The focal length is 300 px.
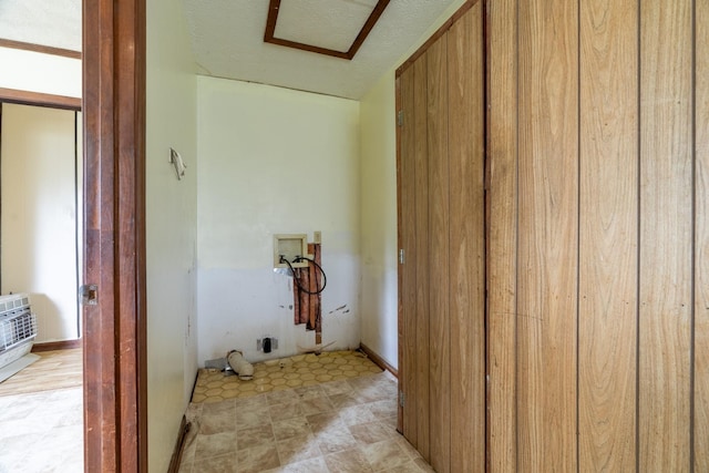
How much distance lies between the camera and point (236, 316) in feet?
8.94

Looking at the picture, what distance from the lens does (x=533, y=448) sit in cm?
102

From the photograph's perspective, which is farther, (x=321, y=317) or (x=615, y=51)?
(x=321, y=317)

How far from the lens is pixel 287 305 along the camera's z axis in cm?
288

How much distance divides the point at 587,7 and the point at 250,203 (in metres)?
2.54

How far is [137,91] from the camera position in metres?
1.02

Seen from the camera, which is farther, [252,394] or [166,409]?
[252,394]

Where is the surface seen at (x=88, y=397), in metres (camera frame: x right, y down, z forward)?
(-0.85, 0.51, 0.96)

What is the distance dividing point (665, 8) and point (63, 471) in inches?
112

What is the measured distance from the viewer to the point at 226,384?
236cm

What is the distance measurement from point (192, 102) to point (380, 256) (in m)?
1.97

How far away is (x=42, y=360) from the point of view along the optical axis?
8.83 feet

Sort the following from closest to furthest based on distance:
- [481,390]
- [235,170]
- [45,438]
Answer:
[481,390] < [45,438] < [235,170]

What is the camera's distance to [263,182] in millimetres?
2816

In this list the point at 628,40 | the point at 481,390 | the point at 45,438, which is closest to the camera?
the point at 628,40

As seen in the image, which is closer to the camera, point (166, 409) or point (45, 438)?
point (166, 409)

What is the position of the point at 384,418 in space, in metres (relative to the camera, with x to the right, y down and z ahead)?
(0.20, 1.17, 1.94)

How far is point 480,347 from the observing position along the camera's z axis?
1244 mm

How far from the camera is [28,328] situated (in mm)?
2703

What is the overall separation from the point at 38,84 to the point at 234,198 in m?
1.66

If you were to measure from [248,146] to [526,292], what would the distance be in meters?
2.54

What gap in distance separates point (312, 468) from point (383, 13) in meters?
2.61

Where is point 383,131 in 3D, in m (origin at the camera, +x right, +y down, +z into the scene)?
(0.26, -0.93, 2.65)
